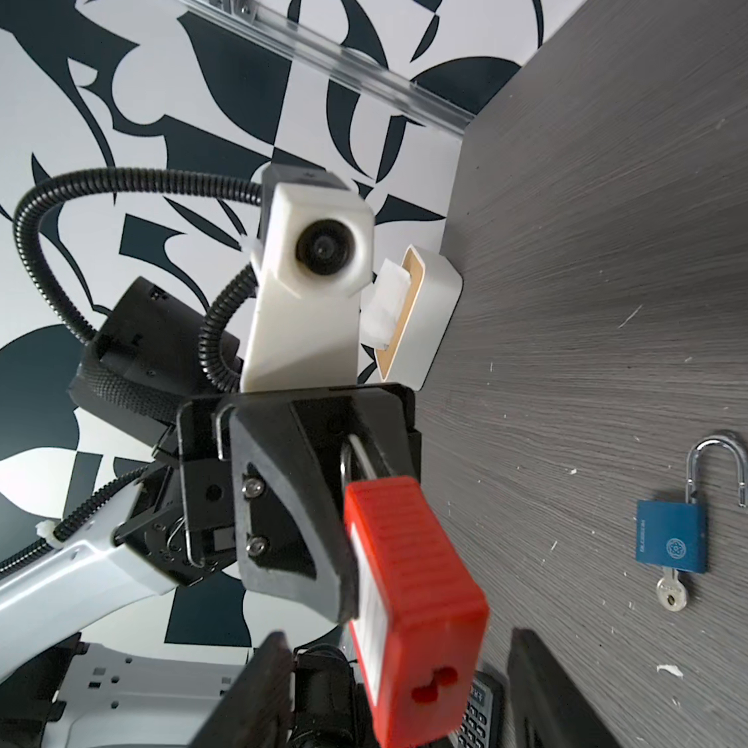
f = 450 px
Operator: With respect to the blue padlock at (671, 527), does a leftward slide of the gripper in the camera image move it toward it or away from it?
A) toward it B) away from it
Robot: B
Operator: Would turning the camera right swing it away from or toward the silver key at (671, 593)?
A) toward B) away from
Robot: A
